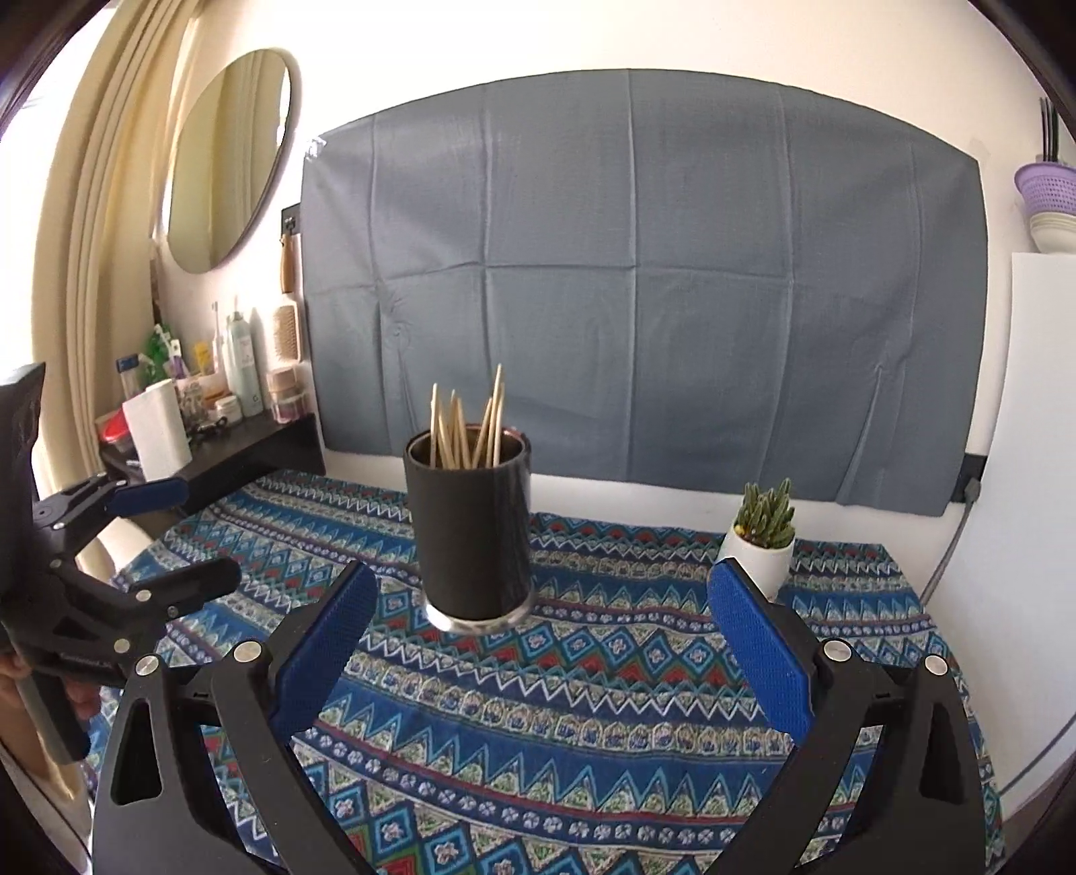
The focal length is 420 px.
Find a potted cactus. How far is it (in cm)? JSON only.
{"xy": [760, 539], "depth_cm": 35.6}
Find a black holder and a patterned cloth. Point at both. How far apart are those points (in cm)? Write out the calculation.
Black holder: pixel (469, 517), depth ≈ 31.0 cm
Patterned cloth: pixel (603, 736), depth ≈ 24.8 cm
Offset in the image plane ≈ 18.8 cm
Depth offset = 31.0 − 24.8 = 6.2 cm
Total distance = √(offset in the image plane² + depth offset²) = √(18.8² + 6.2²) = 19.8 cm
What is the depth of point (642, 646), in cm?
32.7
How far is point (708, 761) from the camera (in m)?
0.215
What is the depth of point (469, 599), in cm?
34.4
